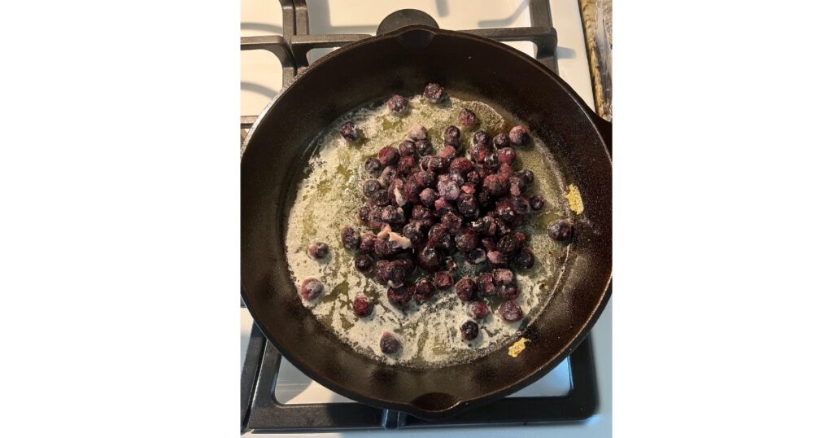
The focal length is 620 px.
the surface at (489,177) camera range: 45.8 centimeters
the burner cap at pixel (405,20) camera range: 51.4 centimeters
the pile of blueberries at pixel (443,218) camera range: 44.7 centimeters
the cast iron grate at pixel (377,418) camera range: 43.1 centimeters
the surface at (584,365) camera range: 43.6 centimeters
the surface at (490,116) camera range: 50.6 centimeters
